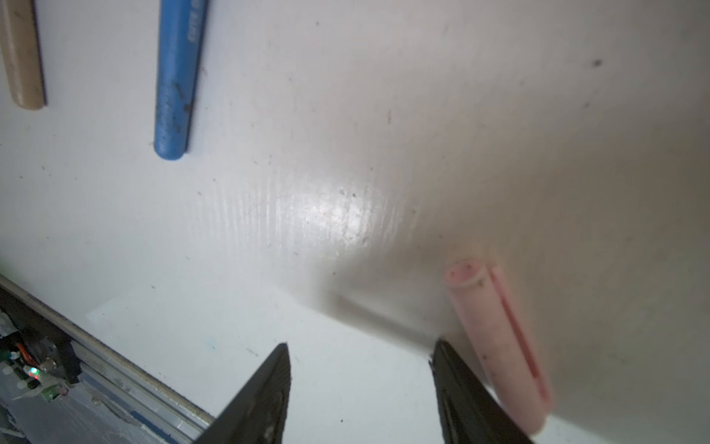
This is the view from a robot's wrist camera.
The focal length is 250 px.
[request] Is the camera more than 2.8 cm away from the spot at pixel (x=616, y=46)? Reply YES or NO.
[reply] YES.
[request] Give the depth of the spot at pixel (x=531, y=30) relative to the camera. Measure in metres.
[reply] 0.057 m.
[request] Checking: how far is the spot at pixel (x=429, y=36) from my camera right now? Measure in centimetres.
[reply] 6.4 cm.
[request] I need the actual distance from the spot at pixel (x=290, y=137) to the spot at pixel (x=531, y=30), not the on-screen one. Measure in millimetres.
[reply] 72 mm.
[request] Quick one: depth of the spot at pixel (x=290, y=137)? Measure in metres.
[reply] 0.087 m.
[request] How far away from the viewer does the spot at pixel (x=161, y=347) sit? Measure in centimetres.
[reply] 18.0 cm.
